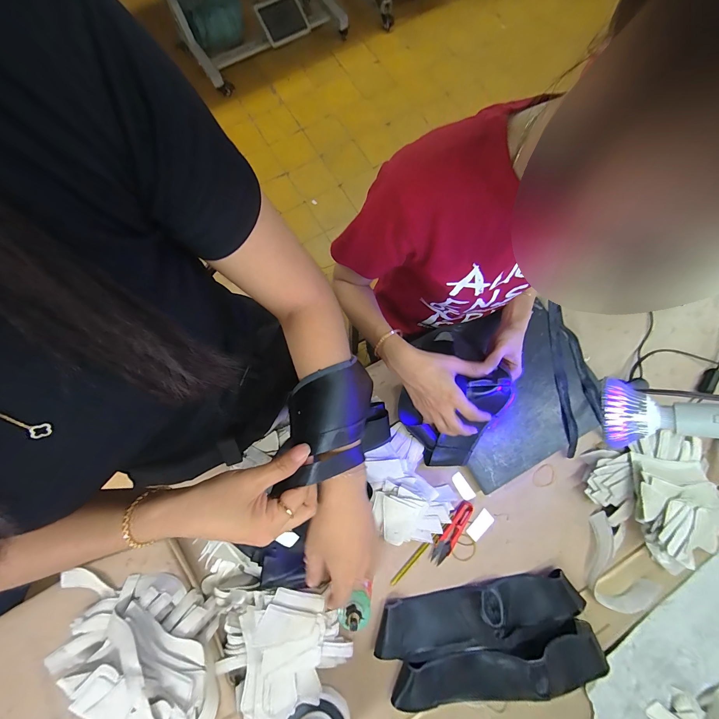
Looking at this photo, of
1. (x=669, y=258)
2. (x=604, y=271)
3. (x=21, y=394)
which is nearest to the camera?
(x=21, y=394)

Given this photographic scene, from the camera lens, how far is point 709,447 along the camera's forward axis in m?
0.585

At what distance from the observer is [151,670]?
43.8 cm

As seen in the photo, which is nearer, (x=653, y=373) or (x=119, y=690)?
(x=119, y=690)

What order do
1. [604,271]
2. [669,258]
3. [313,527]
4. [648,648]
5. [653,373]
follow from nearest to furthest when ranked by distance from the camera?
[313,527] → [669,258] → [604,271] → [648,648] → [653,373]

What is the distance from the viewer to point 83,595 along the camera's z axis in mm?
493

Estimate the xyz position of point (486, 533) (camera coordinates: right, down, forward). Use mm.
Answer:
(230, 313, 556)

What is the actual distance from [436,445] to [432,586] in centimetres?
23.6

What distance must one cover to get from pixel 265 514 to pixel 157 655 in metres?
0.423

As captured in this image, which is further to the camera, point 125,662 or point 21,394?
point 125,662

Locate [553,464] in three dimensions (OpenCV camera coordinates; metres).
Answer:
(0.366, 0.198, 0.581)

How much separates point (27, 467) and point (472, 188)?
43.4cm

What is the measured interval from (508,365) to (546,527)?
0.318m

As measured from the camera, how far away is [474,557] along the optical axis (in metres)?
0.544

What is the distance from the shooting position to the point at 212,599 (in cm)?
51.0

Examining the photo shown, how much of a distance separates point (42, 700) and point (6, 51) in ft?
2.604

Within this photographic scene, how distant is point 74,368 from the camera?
0.177 meters

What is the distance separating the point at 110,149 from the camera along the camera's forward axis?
14.6cm

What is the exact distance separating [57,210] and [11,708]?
77.2 centimetres

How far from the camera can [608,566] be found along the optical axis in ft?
1.787

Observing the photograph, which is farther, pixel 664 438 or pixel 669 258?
pixel 664 438

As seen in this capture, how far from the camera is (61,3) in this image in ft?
0.402

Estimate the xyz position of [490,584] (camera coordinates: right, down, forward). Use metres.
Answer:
(0.223, 0.384, 0.526)
